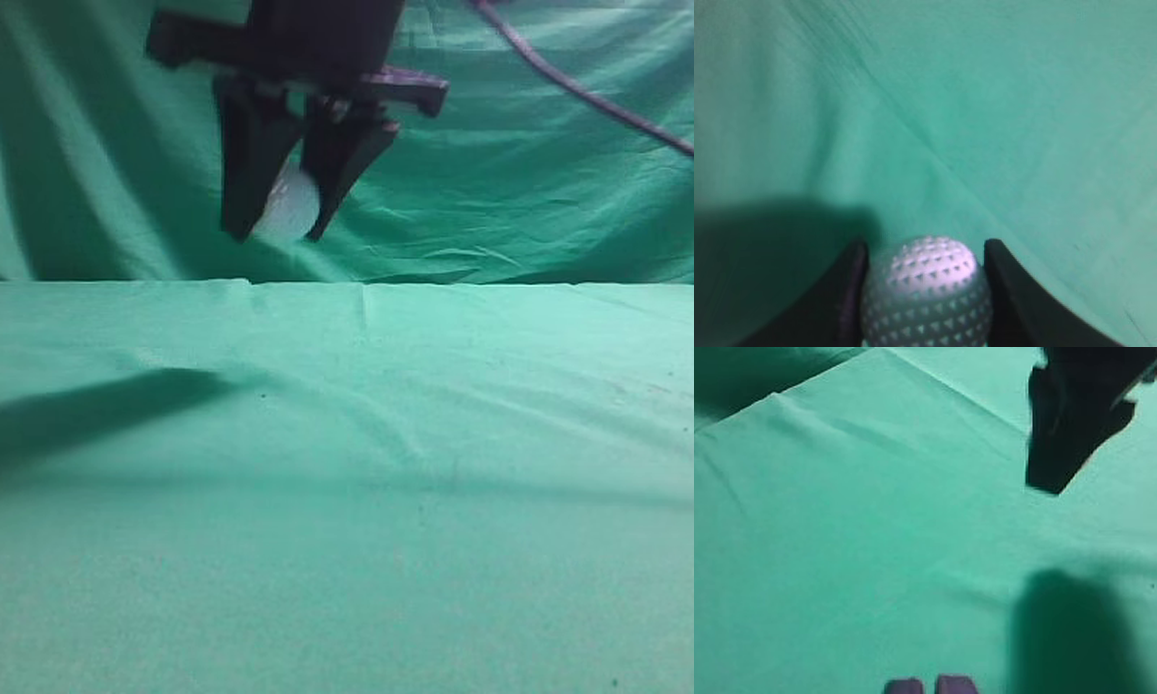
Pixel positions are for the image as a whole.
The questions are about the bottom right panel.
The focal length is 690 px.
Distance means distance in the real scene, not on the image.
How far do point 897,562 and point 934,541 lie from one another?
0.102ft

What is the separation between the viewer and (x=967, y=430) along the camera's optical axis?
1.917 feet

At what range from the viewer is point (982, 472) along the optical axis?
1.743ft

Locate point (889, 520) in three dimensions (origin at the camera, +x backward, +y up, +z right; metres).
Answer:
(-0.514, 0.000, -0.027)

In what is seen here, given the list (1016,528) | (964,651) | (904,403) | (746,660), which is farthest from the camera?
(904,403)

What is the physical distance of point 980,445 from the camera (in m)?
0.56

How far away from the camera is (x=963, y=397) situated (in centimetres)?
62.8

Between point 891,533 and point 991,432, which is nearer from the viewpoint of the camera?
point 891,533

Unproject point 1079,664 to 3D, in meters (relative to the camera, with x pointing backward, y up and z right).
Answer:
(-0.372, -0.078, 0.084)

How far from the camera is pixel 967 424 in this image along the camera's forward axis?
590mm

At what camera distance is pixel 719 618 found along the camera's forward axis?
0.47 metres

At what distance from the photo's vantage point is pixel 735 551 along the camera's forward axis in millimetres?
530

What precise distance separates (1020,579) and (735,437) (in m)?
0.37

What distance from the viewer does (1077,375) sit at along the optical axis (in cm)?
32.9

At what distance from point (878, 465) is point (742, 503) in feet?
0.40

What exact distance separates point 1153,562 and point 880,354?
1.393ft

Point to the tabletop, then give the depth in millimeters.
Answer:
(821, 545), 510 millimeters

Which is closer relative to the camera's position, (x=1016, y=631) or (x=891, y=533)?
(x=1016, y=631)
